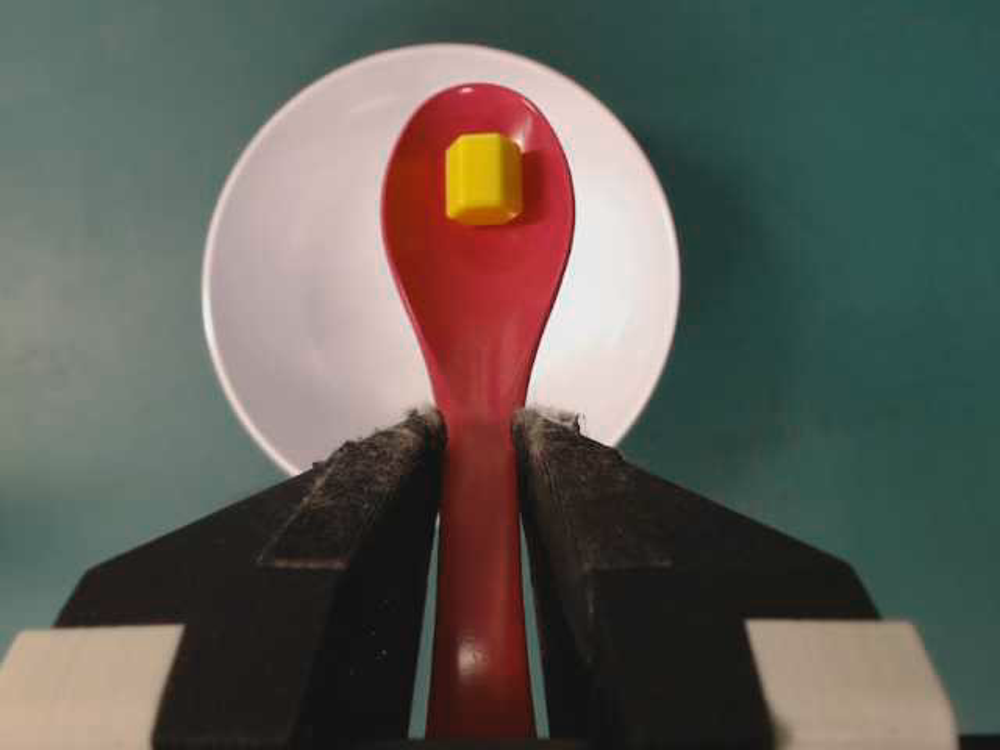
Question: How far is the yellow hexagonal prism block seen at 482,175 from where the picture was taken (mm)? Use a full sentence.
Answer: From the lens, the yellow hexagonal prism block seen at 482,175 is about 153 mm away.

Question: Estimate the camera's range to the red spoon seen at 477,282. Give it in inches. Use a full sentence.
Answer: The range from the camera to the red spoon seen at 477,282 is 6.1 in.

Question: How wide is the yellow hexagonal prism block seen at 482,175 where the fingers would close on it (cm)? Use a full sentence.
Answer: The width of the yellow hexagonal prism block seen at 482,175 is 1.2 cm.

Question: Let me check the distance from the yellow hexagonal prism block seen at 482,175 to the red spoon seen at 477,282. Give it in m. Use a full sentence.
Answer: Going straight from the yellow hexagonal prism block seen at 482,175 to the red spoon seen at 477,282 covers 0.016 m.

